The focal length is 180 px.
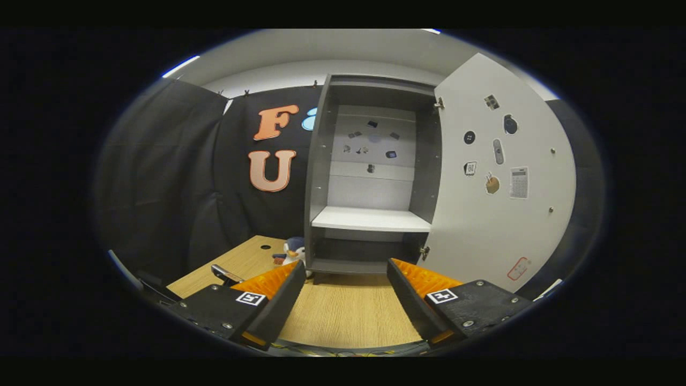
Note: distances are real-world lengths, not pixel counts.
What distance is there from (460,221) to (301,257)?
1.751ft

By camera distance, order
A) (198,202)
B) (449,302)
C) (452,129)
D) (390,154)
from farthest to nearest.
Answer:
(198,202)
(390,154)
(452,129)
(449,302)

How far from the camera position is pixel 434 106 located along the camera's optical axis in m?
0.422

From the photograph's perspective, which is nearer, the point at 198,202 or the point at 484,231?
the point at 484,231

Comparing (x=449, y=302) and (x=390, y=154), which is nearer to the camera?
(x=449, y=302)

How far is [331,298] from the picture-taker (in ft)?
1.792

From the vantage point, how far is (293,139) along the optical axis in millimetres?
947

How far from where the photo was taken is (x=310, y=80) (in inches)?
36.71

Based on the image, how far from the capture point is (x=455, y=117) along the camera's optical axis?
313 millimetres

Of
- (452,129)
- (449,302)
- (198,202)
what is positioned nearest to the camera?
(449,302)

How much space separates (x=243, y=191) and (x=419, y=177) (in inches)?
39.34

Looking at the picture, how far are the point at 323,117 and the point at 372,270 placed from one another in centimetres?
60.9

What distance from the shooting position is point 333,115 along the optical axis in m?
0.602

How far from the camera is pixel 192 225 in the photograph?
2.980 feet

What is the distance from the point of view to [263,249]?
0.933 meters

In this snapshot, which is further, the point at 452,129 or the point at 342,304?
the point at 342,304

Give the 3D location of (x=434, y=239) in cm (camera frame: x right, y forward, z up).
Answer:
(28.2, 45.6, -9.8)

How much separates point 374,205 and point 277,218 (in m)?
0.609

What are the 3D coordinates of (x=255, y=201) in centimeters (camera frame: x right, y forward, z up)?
(-53.0, 103.5, 5.8)

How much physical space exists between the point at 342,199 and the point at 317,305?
0.527 m

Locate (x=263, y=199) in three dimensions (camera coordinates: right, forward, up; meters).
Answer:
(-0.466, 1.033, 0.076)

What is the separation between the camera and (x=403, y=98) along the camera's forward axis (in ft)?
1.729

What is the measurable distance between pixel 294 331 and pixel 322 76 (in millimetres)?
1608
